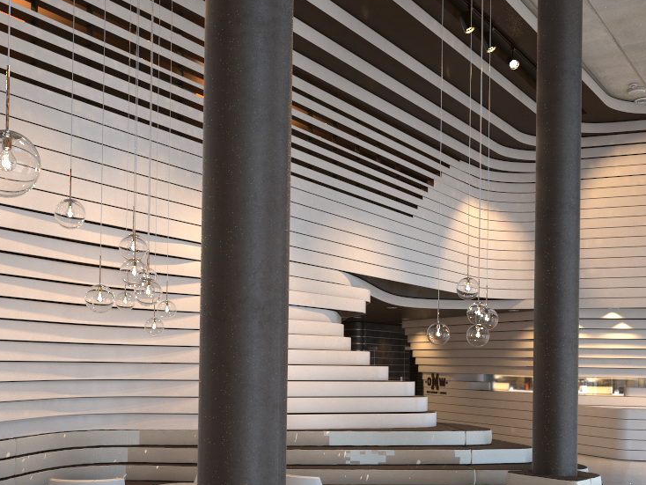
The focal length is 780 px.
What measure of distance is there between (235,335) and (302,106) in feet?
24.1

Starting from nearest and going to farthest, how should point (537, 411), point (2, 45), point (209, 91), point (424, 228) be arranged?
point (209, 91), point (2, 45), point (537, 411), point (424, 228)

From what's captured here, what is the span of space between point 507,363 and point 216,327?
13.9 m

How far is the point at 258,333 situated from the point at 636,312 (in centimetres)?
1274

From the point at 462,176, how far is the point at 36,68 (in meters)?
8.90

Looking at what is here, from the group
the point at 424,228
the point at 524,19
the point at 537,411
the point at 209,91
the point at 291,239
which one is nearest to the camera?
the point at 209,91

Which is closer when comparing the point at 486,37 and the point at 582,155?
the point at 486,37

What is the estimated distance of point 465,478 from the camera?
8.00 metres

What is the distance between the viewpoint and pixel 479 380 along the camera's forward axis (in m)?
17.4

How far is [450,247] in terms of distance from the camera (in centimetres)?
1347

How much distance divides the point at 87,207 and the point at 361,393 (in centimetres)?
384

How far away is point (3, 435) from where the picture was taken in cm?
672

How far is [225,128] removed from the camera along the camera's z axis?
322 cm

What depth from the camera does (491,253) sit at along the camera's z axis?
14666 millimetres

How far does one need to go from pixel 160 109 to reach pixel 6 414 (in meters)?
3.33

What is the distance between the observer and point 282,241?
3.23 metres

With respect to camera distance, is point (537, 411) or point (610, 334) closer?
point (537, 411)

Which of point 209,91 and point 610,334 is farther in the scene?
point 610,334

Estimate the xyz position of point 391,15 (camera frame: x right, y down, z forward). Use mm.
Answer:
(790, -2648, 9717)

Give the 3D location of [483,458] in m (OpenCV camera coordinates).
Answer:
(1.77, 2.36, 8.41)

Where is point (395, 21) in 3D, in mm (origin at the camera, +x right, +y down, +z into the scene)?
(858, -2623, 9888)

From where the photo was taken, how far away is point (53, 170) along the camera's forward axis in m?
6.63

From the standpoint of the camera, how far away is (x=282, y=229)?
3233mm
